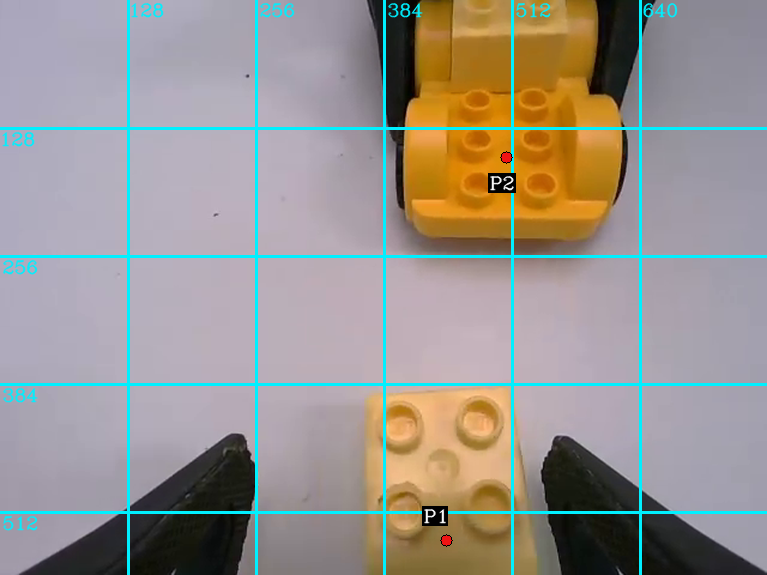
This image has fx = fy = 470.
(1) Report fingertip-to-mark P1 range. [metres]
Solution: about 0.017 m
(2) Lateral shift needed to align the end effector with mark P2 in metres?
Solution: 0.030 m to the right
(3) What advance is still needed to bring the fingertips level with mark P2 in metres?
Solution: about 0.062 m
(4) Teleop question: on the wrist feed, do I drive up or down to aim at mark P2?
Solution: up
